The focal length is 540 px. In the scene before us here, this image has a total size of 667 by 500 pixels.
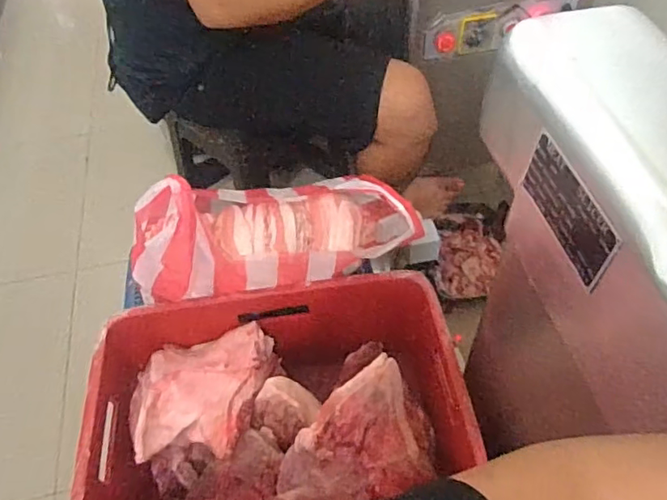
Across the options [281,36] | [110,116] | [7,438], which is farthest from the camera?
[110,116]

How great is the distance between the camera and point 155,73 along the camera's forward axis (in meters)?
1.109

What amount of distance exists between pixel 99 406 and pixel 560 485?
687mm

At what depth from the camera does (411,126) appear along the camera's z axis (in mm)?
929

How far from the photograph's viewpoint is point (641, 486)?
29.1cm

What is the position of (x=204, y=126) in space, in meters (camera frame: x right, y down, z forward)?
(-0.277, -0.266, 1.178)

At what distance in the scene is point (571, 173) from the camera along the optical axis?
0.423 metres

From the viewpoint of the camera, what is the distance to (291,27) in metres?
1.111

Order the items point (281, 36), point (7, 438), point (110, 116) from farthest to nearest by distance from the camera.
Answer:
point (110, 116), point (7, 438), point (281, 36)

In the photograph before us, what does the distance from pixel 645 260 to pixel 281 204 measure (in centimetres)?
62.7

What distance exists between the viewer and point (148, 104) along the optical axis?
1.161m

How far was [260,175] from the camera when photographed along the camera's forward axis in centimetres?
125.2

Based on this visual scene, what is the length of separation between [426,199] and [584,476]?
3.603 ft

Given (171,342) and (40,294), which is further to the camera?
(40,294)

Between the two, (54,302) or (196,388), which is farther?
(54,302)

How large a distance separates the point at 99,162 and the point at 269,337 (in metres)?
1.271

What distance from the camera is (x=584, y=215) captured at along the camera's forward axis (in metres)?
0.416

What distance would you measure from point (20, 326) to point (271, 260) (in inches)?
41.41

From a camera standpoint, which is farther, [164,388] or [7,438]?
[7,438]

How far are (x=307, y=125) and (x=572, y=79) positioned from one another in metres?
0.831

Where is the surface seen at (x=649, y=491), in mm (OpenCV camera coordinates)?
(176, 134, 290)

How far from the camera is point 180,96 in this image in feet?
3.705

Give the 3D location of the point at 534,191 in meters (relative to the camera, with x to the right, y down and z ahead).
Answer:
(0.185, -0.054, 0.485)
